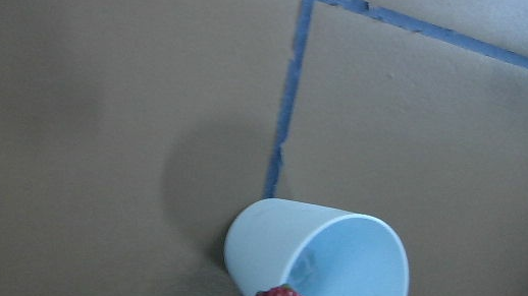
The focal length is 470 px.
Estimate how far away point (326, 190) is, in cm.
31.7
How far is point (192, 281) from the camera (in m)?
0.278
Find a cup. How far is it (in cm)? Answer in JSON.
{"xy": [342, 258], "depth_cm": 27.0}
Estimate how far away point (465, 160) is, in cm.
37.5
